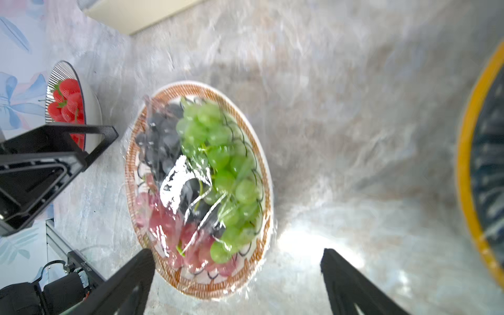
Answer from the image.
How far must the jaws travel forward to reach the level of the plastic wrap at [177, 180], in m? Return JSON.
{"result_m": 0.078}
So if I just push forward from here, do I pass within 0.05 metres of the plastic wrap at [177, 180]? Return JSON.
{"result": false}
